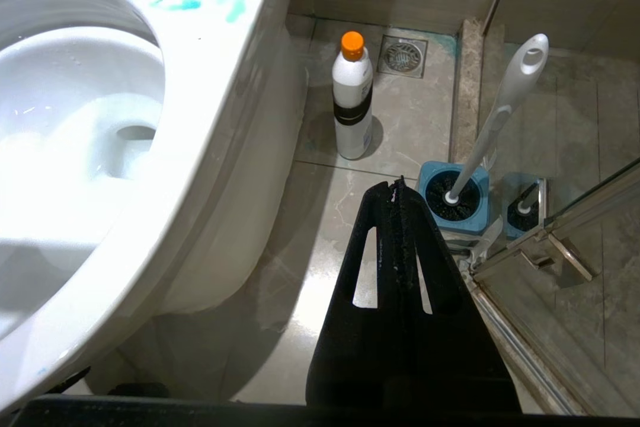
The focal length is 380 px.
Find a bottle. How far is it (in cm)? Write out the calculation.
Pixel: (353, 94)
Edge pixels: (332, 95), (372, 95)
Size in pixels = 372 − 332 = 40 px
Actual size ≈ 6.3 cm
Distance = focal length × actual size / size in pixels = 380 × 6.3 / 40 = 59.9 cm
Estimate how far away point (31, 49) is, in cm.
42.2
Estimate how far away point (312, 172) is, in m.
0.74
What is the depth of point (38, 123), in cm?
46.5
